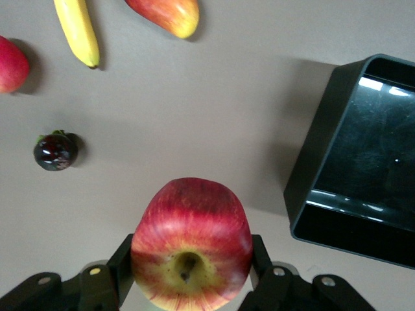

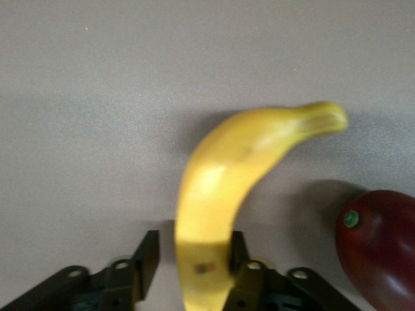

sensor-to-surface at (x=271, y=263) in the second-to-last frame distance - 12.1 centimetres
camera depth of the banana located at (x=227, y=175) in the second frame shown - 13.3 centimetres
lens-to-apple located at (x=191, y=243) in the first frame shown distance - 12.2 centimetres
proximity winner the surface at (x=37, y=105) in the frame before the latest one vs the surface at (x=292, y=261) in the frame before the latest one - the surface at (x=37, y=105) in the frame before the latest one
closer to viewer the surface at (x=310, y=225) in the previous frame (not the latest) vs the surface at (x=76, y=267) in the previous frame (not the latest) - the surface at (x=310, y=225) in the previous frame (not the latest)
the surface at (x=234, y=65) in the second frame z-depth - 15.9 centimetres
